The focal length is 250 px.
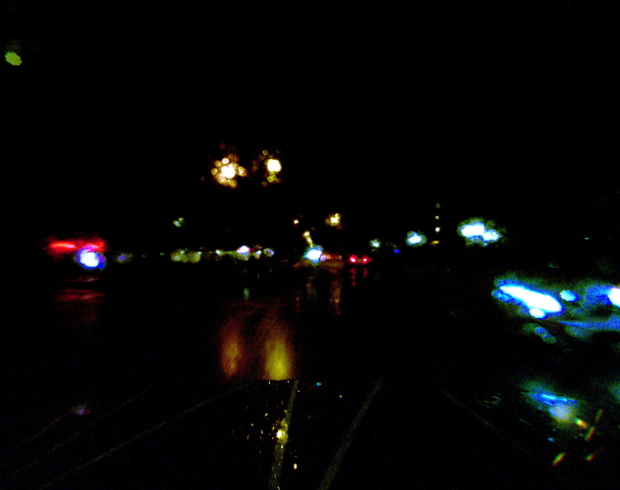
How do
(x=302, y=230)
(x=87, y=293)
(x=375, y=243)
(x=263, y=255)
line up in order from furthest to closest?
(x=375, y=243)
(x=263, y=255)
(x=302, y=230)
(x=87, y=293)

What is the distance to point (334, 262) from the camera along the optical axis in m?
68.8

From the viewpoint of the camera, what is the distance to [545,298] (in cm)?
405

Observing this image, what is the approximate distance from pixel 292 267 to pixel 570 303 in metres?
29.4

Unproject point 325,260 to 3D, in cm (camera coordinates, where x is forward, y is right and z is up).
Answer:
(5648, 336, -348)

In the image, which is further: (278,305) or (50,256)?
(50,256)

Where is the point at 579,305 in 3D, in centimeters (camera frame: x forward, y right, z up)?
(405, 412, -94)

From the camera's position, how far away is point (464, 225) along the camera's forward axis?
57711 mm

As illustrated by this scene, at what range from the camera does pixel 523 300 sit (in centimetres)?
410

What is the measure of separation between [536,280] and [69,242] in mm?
46380

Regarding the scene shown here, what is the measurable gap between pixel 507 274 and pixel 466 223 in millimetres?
61464

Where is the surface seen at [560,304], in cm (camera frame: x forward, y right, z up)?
(397, 378, -89)

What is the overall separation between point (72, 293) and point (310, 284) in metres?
12.9

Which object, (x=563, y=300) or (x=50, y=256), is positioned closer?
(x=563, y=300)

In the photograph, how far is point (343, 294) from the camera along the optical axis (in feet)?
33.9

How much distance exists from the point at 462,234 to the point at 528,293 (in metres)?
61.7

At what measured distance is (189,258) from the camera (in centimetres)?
5144

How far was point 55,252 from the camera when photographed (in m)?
29.7

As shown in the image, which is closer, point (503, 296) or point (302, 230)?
point (503, 296)

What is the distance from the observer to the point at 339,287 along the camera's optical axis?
13.0 m

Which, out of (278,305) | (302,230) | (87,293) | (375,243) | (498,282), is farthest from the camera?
(375,243)

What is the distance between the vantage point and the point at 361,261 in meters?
28.7

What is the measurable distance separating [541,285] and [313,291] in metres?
8.16
